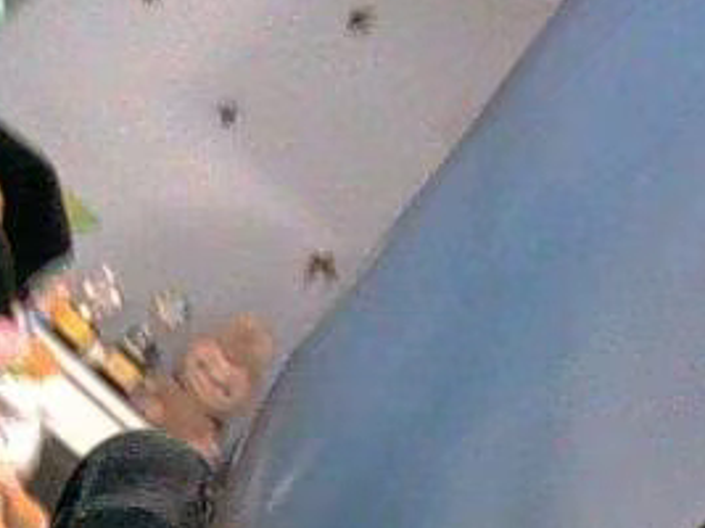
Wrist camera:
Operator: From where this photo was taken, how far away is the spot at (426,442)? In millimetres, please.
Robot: 56
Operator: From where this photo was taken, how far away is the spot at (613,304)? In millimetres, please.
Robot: 57
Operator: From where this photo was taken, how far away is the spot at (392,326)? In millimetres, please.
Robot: 59
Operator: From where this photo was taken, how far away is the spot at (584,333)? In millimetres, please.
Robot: 57
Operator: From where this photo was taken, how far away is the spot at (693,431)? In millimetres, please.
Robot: 59
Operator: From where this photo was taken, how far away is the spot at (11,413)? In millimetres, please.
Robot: 520
